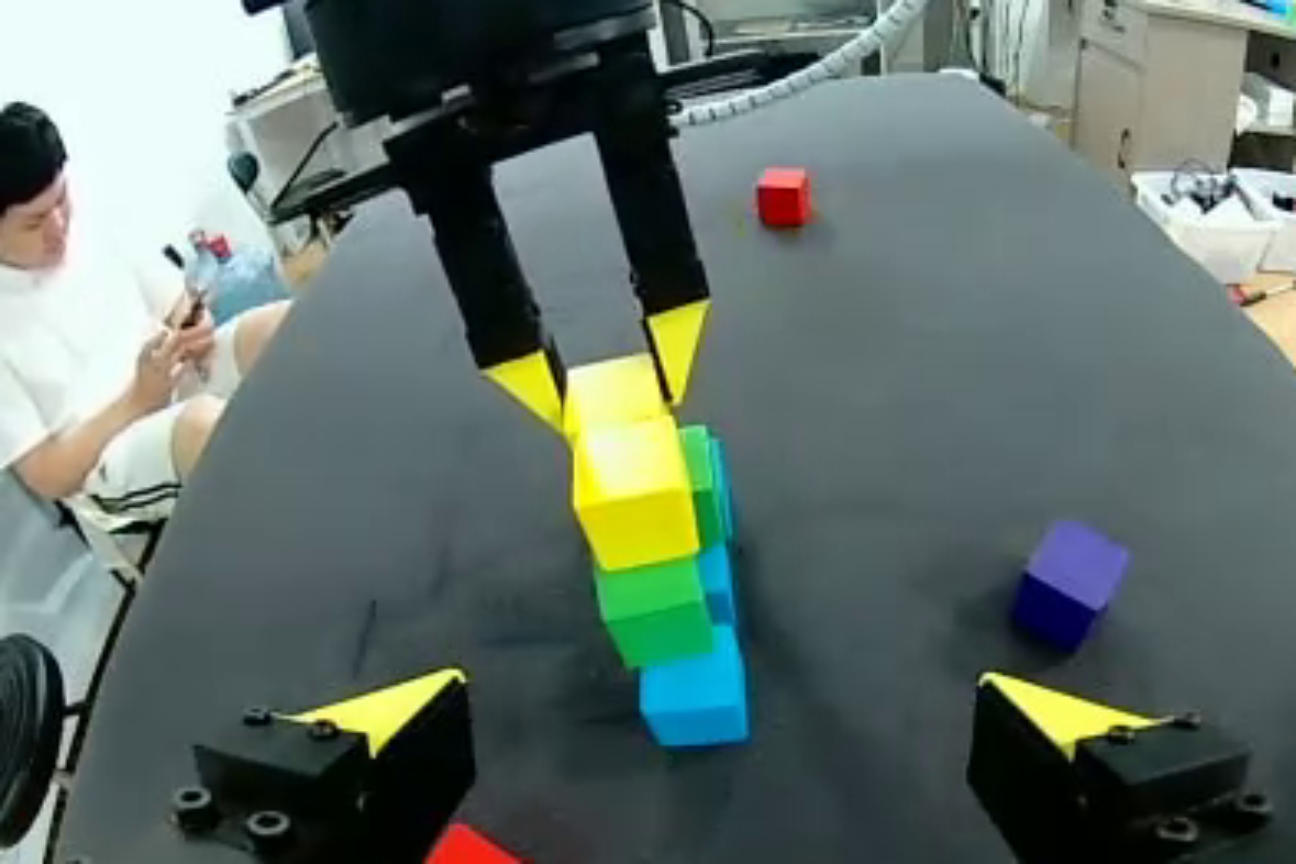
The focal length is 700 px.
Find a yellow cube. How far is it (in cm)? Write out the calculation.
Location: (631, 496)
Edges: (620, 427), (645, 566)
Size in the image = sqrt((645 - 620)**2 + (566 - 427)**2) = 141 px
True size ~ 4.1 cm
Distance from the camera = focal length * true size / size in the image = 700 * 4.1 / 141 = 20.4 cm
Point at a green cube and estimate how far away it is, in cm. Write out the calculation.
Location: (661, 621)
Edges: (606, 622), (706, 602)
Size in the image = sqrt((706 - 606)**2 + (622 - 602)**2) = 102 px
True size ~ 3.0 cm
Distance from the camera = focal length * true size / size in the image = 700 * 3.0 / 102 = 20.6 cm
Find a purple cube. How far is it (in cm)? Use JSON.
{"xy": [1076, 565], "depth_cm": 21.5}
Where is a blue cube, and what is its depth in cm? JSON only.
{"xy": [697, 694], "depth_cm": 20.2}
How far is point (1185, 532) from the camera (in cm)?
24.7
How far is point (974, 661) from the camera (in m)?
0.227
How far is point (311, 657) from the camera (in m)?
0.258
